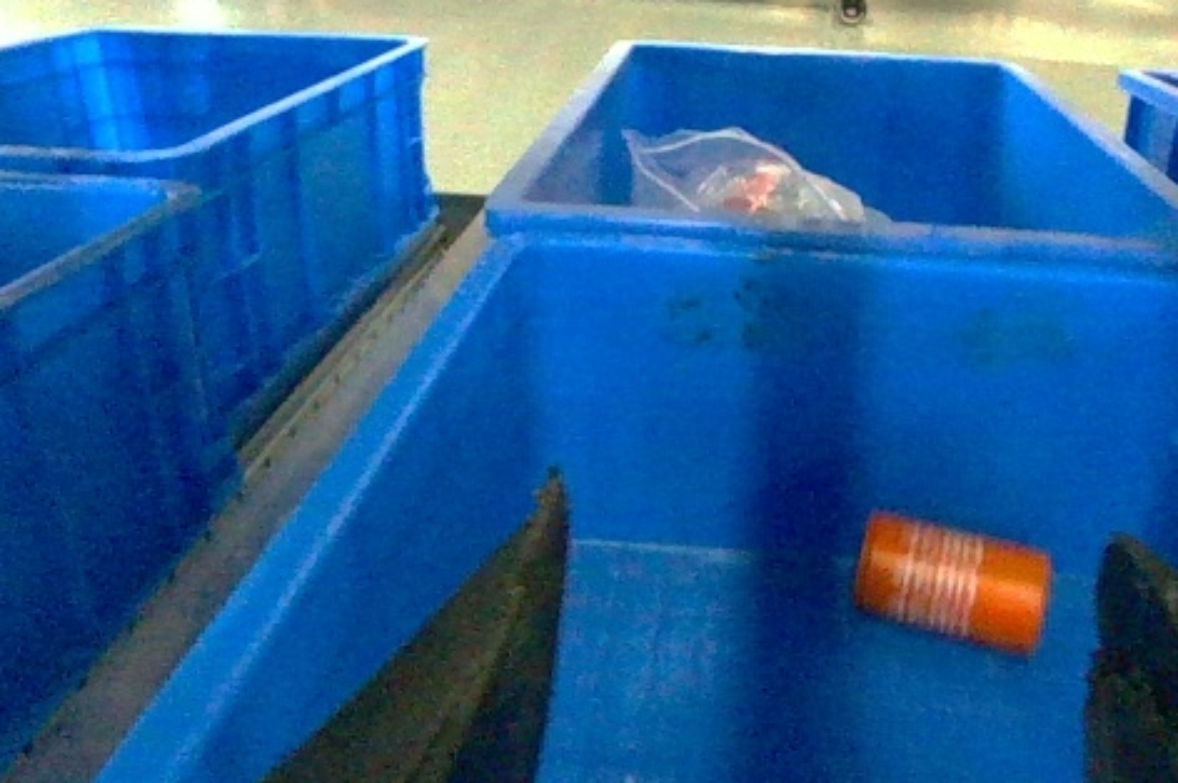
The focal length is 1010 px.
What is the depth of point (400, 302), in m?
0.76
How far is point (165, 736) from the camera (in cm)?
18.0
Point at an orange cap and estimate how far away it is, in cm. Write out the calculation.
Pixel: (952, 579)
Edge pixels: (860, 560), (1047, 607)
Apparent span = sqrt((1047 - 860)**2 + (607 - 560)**2) = 193 px
Real span ~ 7.6 cm
Distance from the camera = focal length * real span / apparent span = 1010 * 7.6 / 193 = 39.8 cm
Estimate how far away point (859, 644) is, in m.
0.42
